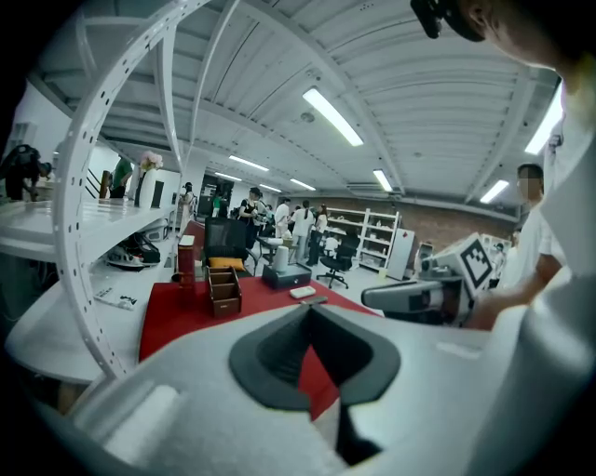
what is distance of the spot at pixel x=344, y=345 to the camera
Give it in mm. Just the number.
62

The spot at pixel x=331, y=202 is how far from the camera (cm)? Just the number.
548.6

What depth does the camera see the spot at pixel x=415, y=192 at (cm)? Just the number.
374.6

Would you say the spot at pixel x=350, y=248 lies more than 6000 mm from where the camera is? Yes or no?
No

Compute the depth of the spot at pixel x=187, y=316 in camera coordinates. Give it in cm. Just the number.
32.4

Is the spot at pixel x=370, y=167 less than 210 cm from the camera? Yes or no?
No

